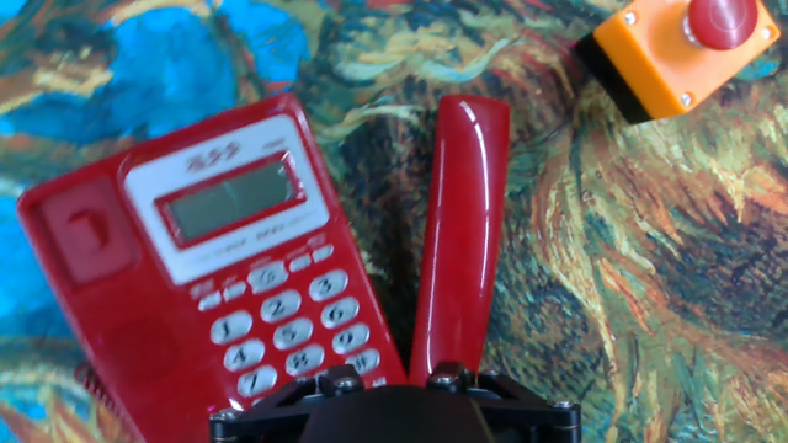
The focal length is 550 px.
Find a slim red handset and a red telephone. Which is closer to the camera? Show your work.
Slim red handset: pixel (472, 134), depth ~ 34.3 cm
Red telephone: pixel (190, 235), depth ~ 30.8 cm
Compare the depths: 30.8 < 34.3
Answer: red telephone
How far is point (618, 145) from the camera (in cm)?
38.6
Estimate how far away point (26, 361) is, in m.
0.36
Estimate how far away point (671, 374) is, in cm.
40.1
